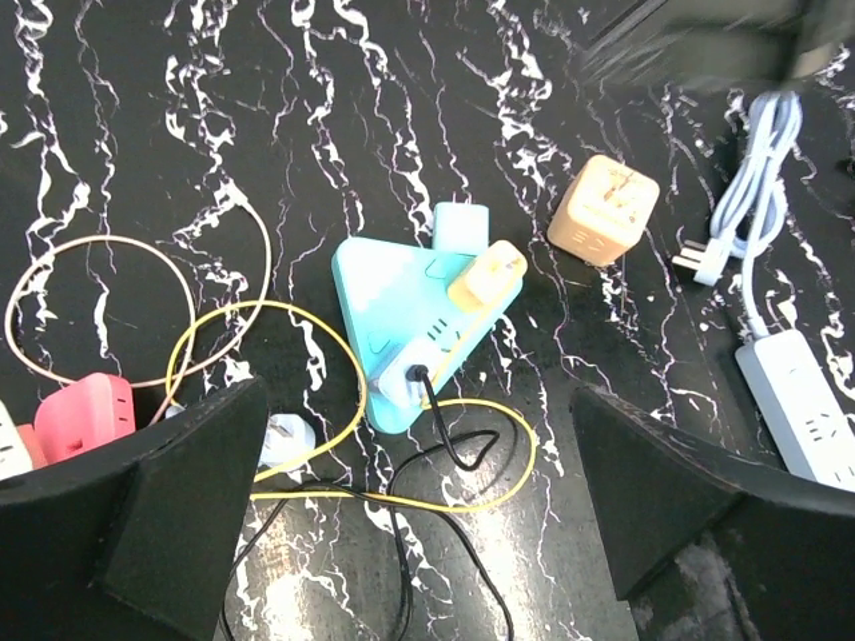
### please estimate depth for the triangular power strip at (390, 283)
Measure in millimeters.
Estimated at 356 mm.

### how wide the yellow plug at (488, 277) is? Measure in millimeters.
I'd put it at 27 mm.

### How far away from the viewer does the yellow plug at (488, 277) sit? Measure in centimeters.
32.9 cm.

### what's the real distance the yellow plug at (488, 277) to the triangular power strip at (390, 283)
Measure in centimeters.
Roughly 6.9 cm.

